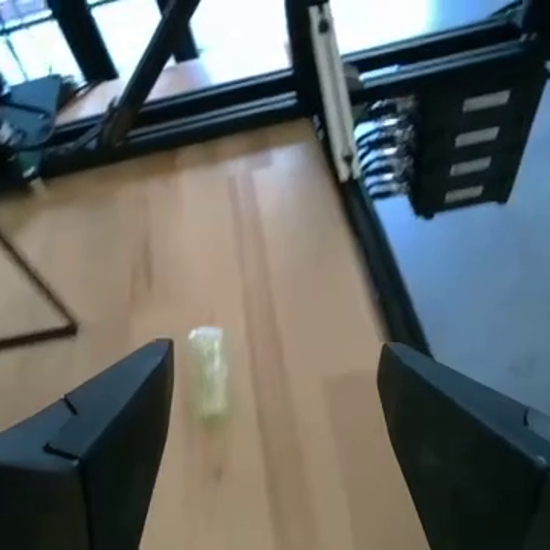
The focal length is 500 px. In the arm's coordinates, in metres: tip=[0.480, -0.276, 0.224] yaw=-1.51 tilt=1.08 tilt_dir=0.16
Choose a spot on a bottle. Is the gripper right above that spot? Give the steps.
Bottle: pixel (208, 368)
Where the gripper would land: below the image
Offset right in the image ≈ -0.069 m
Offset up in the image ≈ 0.133 m
Image right, in the arm's axes = (cos(yaw), sin(yaw)) = (cos(-1.51), sin(-1.51)) = (0.061, -0.998)
Image up, in the arm's axes = (-sin(yaw), cos(yaw)) = (0.998, 0.061)
Move = offset right × image right + offset up × image up = -0.069 × (0.061, -0.998) + 0.133 × (0.998, 0.061) = (0.129, 0.077) m
Goal = tip + move = (0.480, -0.276) + (0.129, 0.077) = (0.609, -0.199) m
Distance to move = √(0.129² + 0.077²) = 0.150 m
Lined up (within 0.02 m)? 0.150 ≥ 0.02, so no
